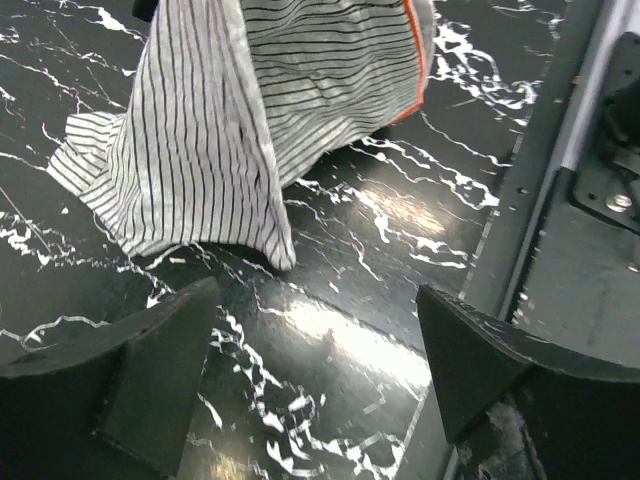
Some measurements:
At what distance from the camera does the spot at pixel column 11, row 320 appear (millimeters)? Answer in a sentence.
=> The spot at pixel column 11, row 320 lies at roughly 256 millimeters from the camera.
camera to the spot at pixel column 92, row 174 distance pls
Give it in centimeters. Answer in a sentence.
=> The estimated depth of the spot at pixel column 92, row 174 from the camera is 27.6 centimeters.
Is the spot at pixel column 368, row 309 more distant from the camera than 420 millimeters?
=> no
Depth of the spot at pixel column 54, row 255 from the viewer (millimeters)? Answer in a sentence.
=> The distance between the lens and the spot at pixel column 54, row 255 is 269 millimeters.
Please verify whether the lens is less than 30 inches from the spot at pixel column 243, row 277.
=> yes
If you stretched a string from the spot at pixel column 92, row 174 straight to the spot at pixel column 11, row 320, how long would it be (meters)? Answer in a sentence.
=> A string stretched from the spot at pixel column 92, row 174 to the spot at pixel column 11, row 320 would measure 0.111 meters.
